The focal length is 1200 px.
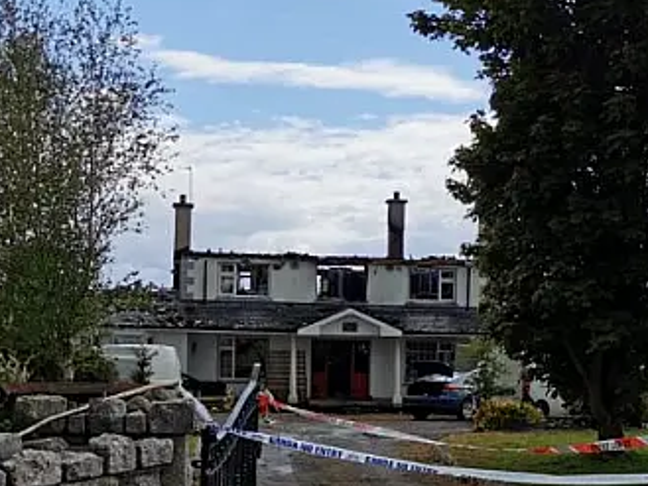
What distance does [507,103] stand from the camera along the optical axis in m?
16.4

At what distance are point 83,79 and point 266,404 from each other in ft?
24.2

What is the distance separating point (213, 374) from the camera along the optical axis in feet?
135

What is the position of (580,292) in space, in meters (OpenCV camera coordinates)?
(3.27, 0.63, 15.31)

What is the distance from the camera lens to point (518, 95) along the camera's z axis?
15982 millimetres

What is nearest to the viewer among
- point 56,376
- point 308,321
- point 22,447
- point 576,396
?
point 22,447

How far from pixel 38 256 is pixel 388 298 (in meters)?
29.7

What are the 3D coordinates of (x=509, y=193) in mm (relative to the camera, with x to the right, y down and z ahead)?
(2471, -647, 16119)

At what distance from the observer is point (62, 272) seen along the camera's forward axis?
1554 cm

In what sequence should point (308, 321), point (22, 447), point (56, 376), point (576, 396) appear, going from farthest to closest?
point (308, 321), point (576, 396), point (56, 376), point (22, 447)

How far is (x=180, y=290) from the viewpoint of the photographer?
43721mm

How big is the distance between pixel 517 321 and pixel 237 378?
25.0m

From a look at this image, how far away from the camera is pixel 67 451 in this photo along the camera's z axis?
18.3ft

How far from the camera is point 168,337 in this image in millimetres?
40919

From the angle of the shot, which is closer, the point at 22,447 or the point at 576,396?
the point at 22,447

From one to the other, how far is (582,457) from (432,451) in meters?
3.21

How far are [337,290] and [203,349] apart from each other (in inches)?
231

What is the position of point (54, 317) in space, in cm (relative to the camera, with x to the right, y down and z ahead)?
(-341, 95, 1516)

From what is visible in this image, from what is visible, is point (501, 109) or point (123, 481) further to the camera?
point (501, 109)

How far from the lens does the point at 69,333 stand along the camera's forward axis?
15.7 m

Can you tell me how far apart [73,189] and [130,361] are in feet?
26.5

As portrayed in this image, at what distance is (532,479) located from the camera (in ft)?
25.1

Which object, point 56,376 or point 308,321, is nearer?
point 56,376
